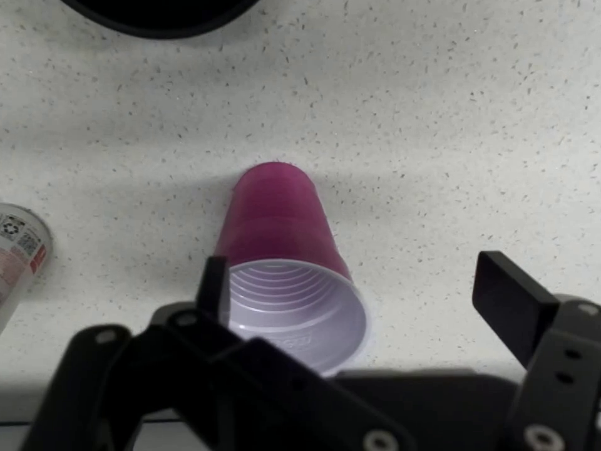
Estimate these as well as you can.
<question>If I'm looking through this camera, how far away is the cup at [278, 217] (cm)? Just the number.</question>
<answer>23.7</answer>
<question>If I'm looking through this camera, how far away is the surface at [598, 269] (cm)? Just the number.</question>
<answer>37.8</answer>
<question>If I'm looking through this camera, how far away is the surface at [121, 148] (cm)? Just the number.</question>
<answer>29.0</answer>
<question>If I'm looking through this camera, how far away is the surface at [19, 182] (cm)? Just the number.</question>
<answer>30.0</answer>
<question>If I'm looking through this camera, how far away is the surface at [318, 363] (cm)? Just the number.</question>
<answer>25.2</answer>
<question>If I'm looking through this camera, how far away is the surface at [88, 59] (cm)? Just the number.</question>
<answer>25.5</answer>
